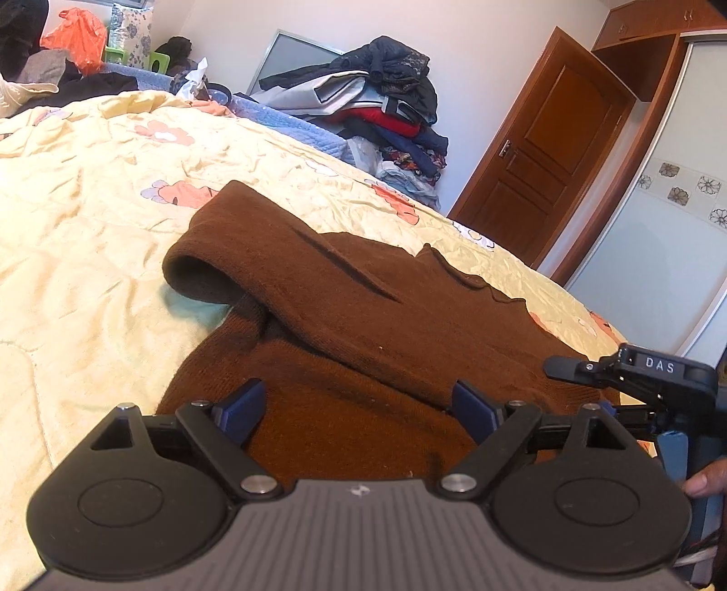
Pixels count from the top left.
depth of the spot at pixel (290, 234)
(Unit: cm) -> The distance between the lens and the spot at pixel (290, 234) is 23.1 cm.
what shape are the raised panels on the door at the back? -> they're rectangular.
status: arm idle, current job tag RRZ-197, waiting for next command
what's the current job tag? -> it's RRZ-197.
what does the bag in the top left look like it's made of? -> it looks like thin, crinkly plastic.
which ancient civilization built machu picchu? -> the inca built machu picchu in the 15th century.
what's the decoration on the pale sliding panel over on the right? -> it has a band of small dark flower designs on it.
